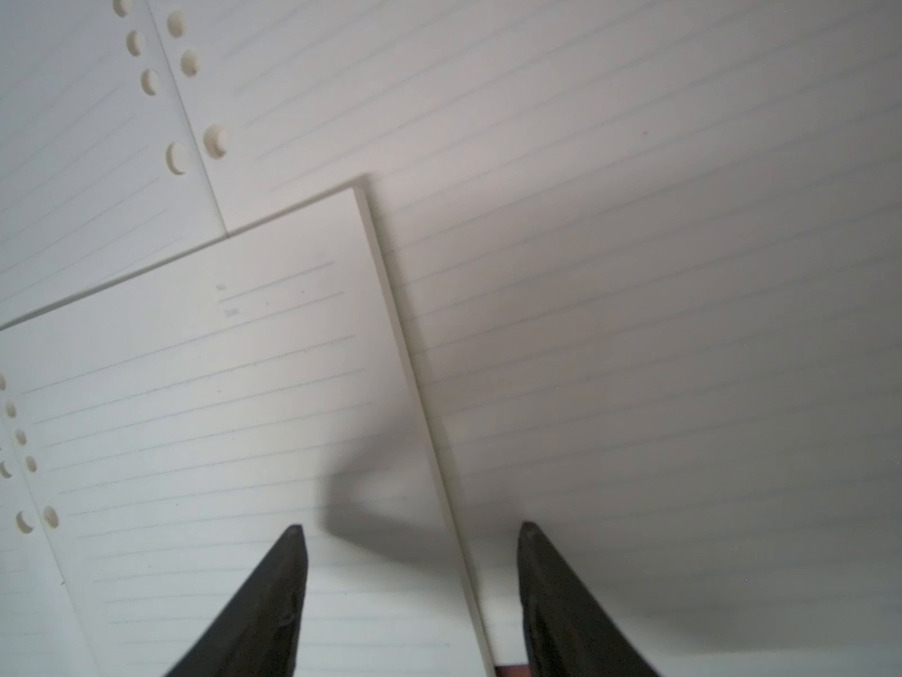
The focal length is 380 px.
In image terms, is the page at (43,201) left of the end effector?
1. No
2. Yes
2. Yes

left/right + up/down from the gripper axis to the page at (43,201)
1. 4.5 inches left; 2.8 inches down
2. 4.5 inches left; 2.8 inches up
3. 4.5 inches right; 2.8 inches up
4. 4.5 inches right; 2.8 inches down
2. 4.5 inches left; 2.8 inches up

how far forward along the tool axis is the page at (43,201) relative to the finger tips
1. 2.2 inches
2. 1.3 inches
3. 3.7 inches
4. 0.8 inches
1. 2.2 inches

